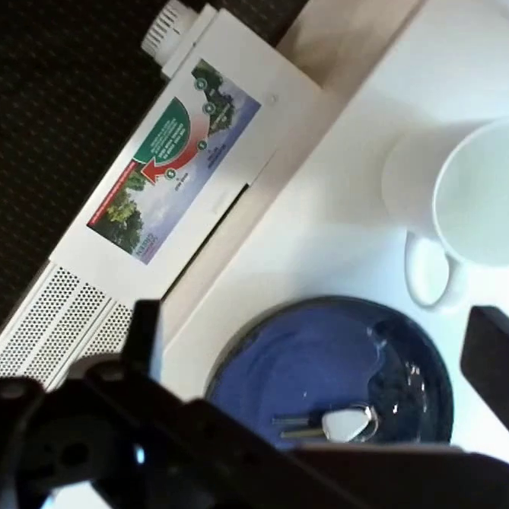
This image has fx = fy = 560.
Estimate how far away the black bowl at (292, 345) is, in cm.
39.3
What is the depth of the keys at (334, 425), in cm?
44.2
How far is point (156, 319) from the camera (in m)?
0.142
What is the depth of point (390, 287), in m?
0.444
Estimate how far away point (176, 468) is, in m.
0.090
